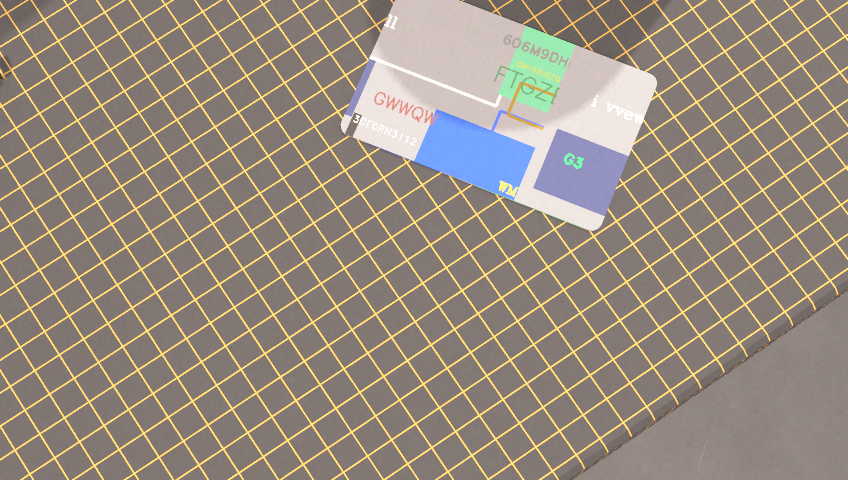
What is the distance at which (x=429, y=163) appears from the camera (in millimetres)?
524

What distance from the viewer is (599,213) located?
521 mm

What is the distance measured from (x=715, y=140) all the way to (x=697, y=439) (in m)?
0.635

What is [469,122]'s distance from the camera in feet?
1.731

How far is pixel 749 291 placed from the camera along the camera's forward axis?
20.31 inches

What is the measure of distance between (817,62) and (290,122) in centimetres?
16.5

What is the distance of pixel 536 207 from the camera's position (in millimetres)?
521

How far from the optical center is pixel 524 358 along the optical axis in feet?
1.677

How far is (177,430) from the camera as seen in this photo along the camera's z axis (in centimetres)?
50.6

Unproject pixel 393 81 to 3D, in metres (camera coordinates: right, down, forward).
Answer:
(-0.009, -0.049, 0.531)

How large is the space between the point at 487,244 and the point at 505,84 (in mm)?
51

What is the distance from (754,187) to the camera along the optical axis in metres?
0.523

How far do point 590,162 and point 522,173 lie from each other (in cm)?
2.1

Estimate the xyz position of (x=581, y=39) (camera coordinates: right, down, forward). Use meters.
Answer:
(0.049, -0.063, 0.535)

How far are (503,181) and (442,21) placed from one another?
0.055 m

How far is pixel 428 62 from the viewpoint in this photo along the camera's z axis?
532mm

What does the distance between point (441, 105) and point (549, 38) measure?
0.040m

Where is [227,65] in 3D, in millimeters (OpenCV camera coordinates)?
(-61, -54, 533)
